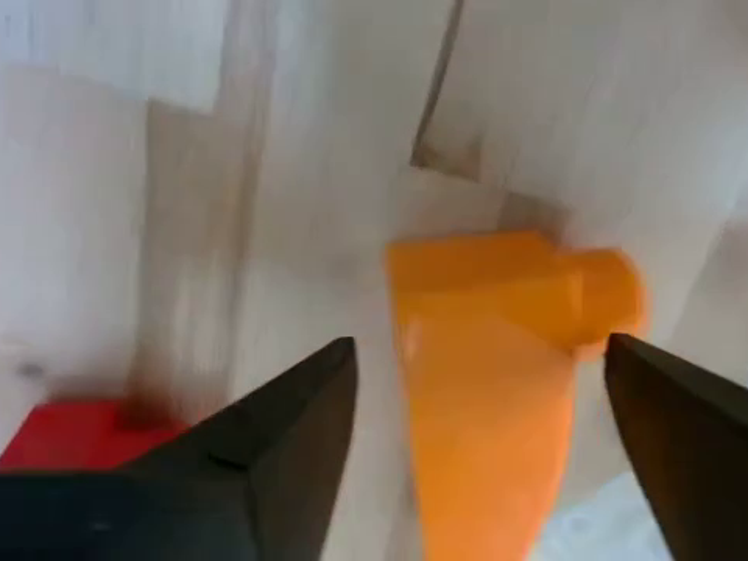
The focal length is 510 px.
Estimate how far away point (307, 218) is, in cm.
12.1
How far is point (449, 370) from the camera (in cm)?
10.2
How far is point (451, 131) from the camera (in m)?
0.119
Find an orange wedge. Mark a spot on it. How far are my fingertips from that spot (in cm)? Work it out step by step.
Where the fingertips would meet: at (492, 365), depth: about 10.9 cm
Orange wedge: at (499, 374), depth: about 10.5 cm
Forward = object depth - fingertip depth = 10.5 - 10.9 = -0.4 cm
Right of the fingertips: about 0.1 cm
Down from the fingertips: about 0.1 cm
Straight-line distance = sqrt(forward^2 + right^2 + down^2) = sqrt((-0.4)^2 + 0.1^2 + 0.1^2) = 0.4 cm
